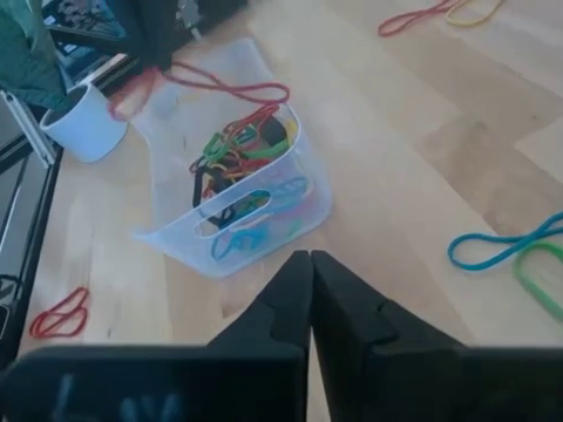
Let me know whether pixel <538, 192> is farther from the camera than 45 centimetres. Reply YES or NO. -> NO
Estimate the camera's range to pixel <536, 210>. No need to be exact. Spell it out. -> Twenty-three centimetres
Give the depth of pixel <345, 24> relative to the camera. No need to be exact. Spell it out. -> Forty-five centimetres
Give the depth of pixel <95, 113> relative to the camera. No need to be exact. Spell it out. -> Fifty-one centimetres
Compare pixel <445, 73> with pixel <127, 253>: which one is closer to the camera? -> Pixel <445, 73>
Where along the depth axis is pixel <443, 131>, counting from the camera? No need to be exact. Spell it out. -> Twenty-nine centimetres
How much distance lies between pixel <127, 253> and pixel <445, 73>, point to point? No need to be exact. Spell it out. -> Thirty-four centimetres
